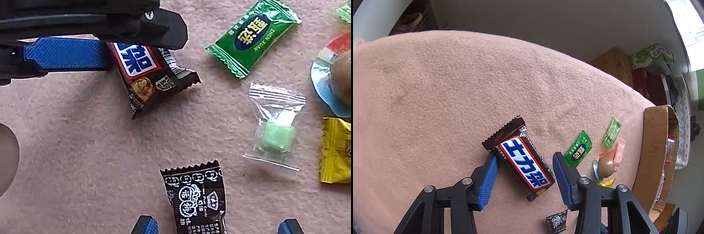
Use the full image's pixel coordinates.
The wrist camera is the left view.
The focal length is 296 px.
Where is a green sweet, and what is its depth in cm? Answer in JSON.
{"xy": [276, 132], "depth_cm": 12.3}
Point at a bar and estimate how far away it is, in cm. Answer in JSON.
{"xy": [148, 74], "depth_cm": 13.9}
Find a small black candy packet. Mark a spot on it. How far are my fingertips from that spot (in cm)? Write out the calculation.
Where the fingertips would meet: at (217, 231), depth ≈ 12.9 cm
Small black candy packet: at (202, 223), depth ≈ 12.5 cm
Ahead = object depth - fingertip depth = 12.5 - 12.9 = -0.4 cm
Right of the fingertips ≈ -0.7 cm
Down from the fingertips ≈ -0.5 cm
Distance = √(ahead² + right² + down²) = √((-0.4)² + (-0.7)² + (-0.5)²) = 0.9 cm
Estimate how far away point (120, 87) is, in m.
0.158
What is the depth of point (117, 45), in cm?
14.1
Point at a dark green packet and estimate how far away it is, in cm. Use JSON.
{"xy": [252, 36], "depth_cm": 13.4}
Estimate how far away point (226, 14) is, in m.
0.146
